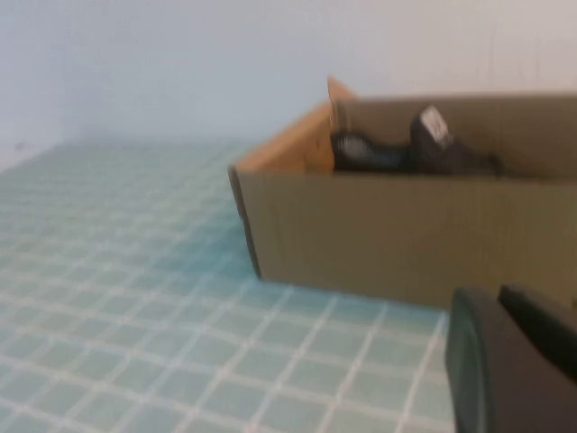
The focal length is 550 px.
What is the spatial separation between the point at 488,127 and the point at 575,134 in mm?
80

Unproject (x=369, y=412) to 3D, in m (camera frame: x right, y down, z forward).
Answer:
(0.057, 0.126, 0.376)

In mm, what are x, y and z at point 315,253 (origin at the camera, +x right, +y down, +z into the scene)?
(26, 23, 486)

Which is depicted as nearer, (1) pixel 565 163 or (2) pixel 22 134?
(1) pixel 565 163

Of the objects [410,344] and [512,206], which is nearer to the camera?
[512,206]

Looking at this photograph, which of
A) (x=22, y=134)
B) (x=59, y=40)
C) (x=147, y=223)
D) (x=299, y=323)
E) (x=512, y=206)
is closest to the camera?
(x=512, y=206)

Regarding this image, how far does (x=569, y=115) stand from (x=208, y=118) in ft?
1.952

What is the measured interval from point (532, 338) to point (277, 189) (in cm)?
37.2

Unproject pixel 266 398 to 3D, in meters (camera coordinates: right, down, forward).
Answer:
(-0.015, 0.126, 0.405)

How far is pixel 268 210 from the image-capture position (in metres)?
0.482

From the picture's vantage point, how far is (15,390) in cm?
46.5

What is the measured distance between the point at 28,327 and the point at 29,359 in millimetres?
61

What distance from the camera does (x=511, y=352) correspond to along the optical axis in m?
0.088

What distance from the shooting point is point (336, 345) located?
17.47 inches

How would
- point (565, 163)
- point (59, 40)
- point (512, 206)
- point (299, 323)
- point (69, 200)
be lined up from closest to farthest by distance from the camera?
point (512, 206)
point (299, 323)
point (565, 163)
point (69, 200)
point (59, 40)

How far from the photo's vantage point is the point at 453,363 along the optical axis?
0.374 feet

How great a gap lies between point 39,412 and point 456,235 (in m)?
0.352

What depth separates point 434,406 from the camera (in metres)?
0.371

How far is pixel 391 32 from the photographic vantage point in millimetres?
741

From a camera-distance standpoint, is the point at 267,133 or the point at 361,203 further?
the point at 267,133

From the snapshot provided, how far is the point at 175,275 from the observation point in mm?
593

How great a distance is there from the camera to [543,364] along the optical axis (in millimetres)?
90

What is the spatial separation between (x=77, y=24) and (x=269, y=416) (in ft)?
2.757
